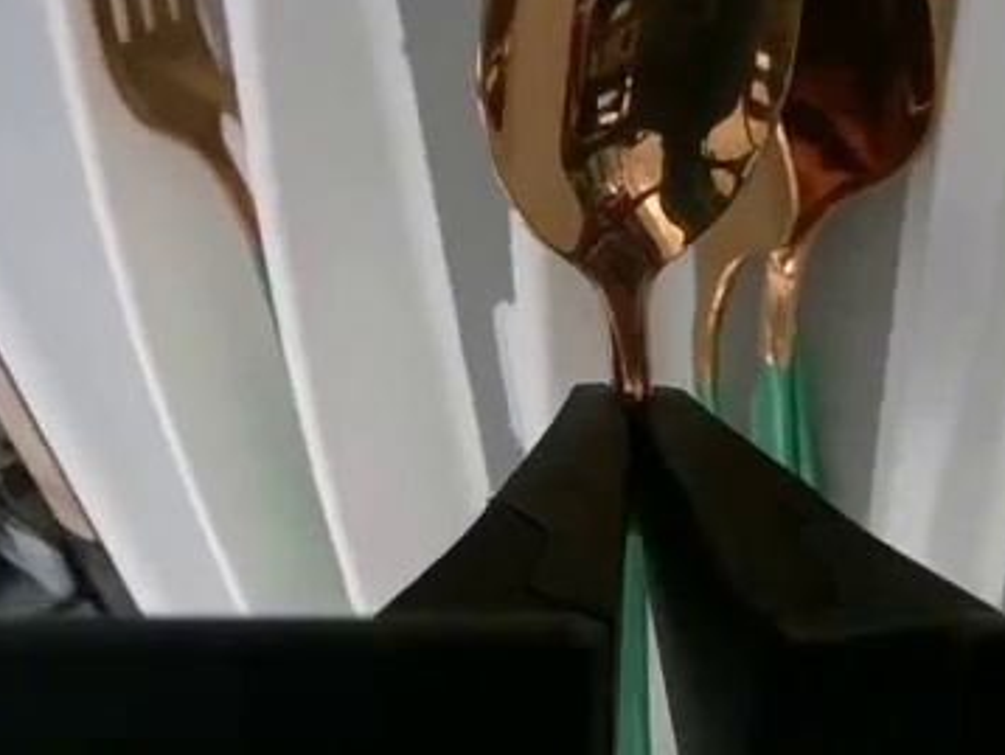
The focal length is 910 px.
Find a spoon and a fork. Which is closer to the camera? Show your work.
Spoon: at (863, 105), depth ≈ 10.7 cm
Fork: at (169, 77), depth ≈ 18.9 cm
Depths: 10.7 < 18.9
Closer to the camera: spoon
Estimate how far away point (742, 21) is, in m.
0.094
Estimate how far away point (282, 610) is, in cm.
26.4
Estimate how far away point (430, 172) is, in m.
0.168
